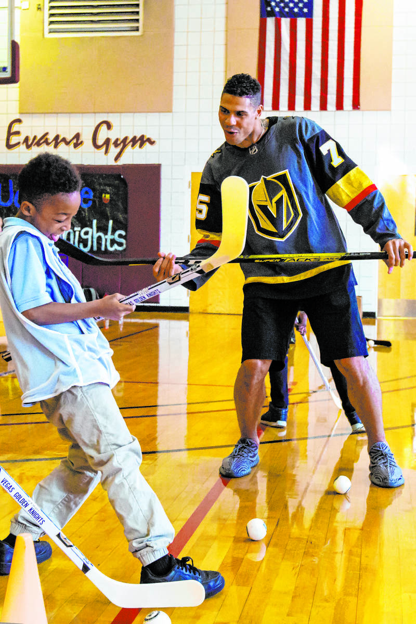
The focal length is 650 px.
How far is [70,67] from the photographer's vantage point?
9.57 m

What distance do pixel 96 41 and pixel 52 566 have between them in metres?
9.02

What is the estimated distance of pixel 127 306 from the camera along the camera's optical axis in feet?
5.08

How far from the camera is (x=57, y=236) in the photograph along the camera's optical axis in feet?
5.76

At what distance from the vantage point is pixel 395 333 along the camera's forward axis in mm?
7648

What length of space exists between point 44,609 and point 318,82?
8.65 meters

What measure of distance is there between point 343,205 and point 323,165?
172 millimetres

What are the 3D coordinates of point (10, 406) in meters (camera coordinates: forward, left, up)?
(3.79, 1.16, -0.55)

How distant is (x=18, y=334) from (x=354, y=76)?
845 centimetres

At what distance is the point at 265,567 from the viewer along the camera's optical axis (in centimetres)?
185

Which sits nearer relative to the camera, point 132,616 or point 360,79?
point 132,616

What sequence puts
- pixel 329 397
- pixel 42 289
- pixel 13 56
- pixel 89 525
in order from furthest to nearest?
pixel 13 56 > pixel 329 397 > pixel 89 525 > pixel 42 289

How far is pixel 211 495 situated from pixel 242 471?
0.25 meters

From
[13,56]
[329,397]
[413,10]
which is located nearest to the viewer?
[329,397]

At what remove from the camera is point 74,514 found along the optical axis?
2012 mm

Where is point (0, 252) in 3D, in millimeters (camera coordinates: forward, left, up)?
(1598, 510, 145)

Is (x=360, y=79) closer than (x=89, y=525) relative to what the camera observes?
No

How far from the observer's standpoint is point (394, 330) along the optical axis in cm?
797

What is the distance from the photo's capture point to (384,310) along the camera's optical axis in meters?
9.38

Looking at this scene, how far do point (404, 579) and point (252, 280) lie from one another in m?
1.25

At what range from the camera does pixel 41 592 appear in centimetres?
148

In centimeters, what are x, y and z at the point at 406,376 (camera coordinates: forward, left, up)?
(489, -150, -48)

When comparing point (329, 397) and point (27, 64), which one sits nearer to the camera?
point (329, 397)
